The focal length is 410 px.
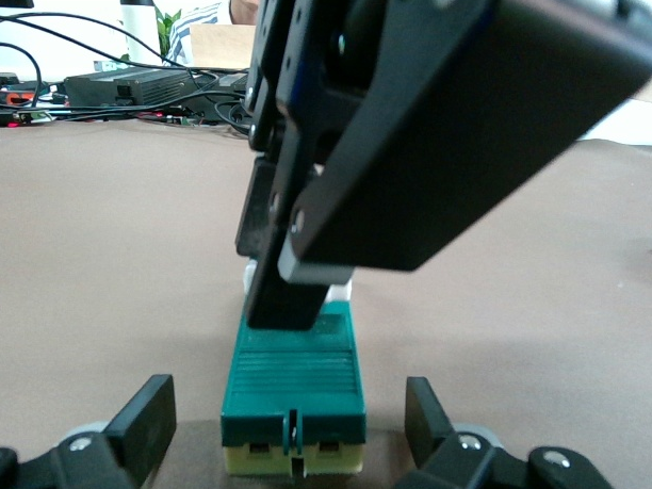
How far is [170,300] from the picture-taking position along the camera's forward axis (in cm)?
21.7

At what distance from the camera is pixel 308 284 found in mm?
129

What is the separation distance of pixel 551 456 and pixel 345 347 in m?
0.068

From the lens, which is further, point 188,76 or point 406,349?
point 188,76

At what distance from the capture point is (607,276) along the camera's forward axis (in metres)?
0.254

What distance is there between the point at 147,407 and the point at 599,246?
0.304 m

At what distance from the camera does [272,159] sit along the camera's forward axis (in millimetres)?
157

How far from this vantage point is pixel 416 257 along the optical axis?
9.5 cm

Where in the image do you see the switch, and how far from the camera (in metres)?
[293, 375], 0.133 metres

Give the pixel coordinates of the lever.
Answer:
(341, 293)

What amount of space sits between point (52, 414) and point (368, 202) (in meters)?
0.148

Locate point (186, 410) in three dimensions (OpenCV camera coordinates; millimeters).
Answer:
(-53, 63, 155)

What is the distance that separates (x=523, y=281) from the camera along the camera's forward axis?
0.806 feet

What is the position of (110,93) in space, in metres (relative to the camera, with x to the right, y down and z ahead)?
(-0.335, -0.235, 0.639)

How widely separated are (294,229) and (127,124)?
0.586 m

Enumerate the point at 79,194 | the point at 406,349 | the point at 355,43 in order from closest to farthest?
the point at 355,43 < the point at 406,349 < the point at 79,194

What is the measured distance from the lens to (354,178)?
0.257 ft

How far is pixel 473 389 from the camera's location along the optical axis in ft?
0.553

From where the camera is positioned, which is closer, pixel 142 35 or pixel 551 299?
pixel 551 299
